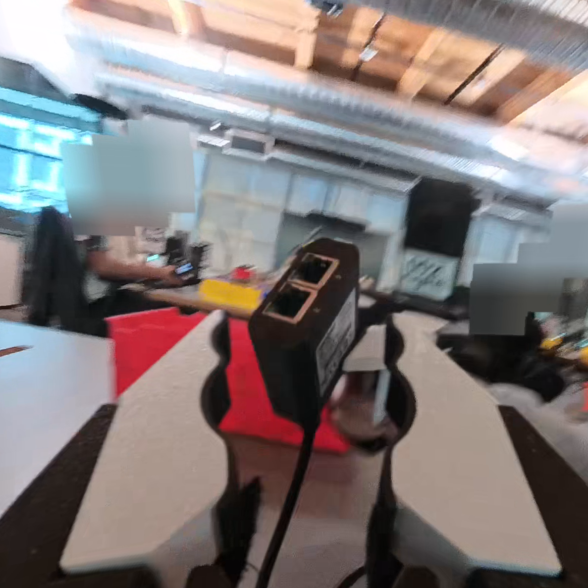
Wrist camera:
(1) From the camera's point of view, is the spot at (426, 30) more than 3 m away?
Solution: Yes
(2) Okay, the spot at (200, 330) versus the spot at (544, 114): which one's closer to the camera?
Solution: The spot at (200, 330)
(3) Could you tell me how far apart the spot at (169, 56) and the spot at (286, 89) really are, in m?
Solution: 1.24 m
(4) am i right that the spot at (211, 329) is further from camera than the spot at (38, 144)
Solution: No
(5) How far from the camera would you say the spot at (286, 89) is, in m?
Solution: 4.84 m
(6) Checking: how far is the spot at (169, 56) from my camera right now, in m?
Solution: 4.74 m
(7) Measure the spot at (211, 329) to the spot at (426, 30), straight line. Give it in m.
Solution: 4.88 m
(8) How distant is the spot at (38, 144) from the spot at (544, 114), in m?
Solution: 5.71 m
